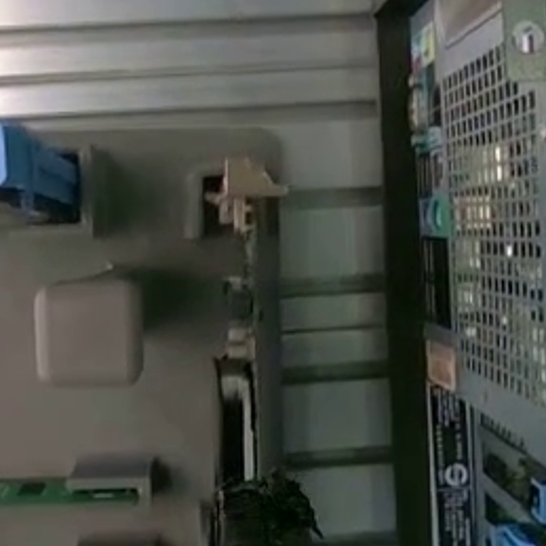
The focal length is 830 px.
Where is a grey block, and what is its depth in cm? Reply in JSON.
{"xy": [89, 319], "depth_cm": 23.1}
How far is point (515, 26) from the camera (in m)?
0.22
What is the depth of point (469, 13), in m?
0.29
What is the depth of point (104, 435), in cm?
37.2
